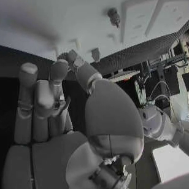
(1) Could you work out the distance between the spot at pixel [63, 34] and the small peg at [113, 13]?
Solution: 0.075 m
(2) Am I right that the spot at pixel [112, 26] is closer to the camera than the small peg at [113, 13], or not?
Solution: No
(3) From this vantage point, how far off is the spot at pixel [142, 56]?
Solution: 0.411 m
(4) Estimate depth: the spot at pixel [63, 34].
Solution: 0.103 m
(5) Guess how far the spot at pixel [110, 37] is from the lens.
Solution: 0.155 m
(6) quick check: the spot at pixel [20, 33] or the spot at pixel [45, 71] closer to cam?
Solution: The spot at pixel [20, 33]
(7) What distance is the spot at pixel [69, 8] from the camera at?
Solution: 0.068 m
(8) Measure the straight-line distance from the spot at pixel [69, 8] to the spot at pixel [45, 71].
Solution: 0.204 m
